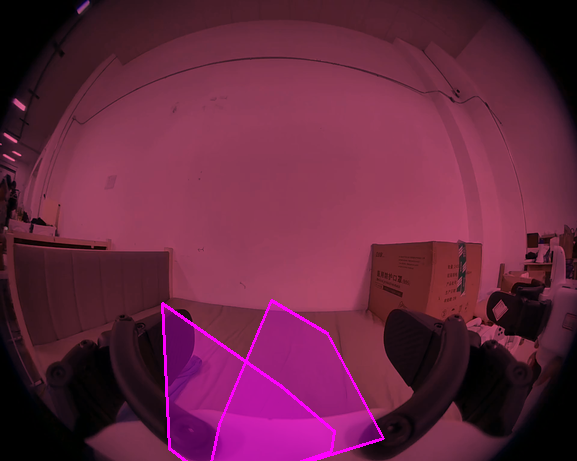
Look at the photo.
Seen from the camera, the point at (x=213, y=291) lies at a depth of 1111 mm.
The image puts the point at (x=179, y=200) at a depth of 1169 mm.
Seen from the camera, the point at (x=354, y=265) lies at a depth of 1169 mm.
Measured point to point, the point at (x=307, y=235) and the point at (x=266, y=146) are 765 mm apart.
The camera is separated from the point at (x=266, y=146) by 1236 mm.
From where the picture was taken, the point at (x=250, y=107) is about 1276 mm away.
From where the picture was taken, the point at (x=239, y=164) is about 1214 mm away.
